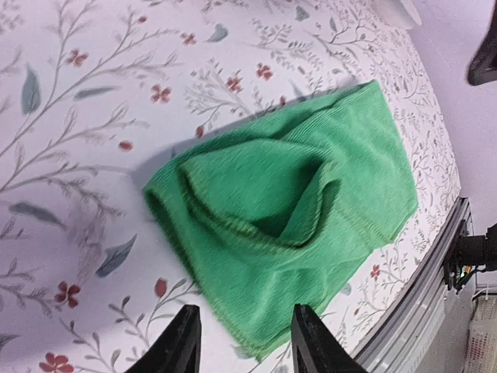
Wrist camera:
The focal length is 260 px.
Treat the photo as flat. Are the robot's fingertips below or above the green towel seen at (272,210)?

below

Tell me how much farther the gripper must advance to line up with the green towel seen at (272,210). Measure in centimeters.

7.8

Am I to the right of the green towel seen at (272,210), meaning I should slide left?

no

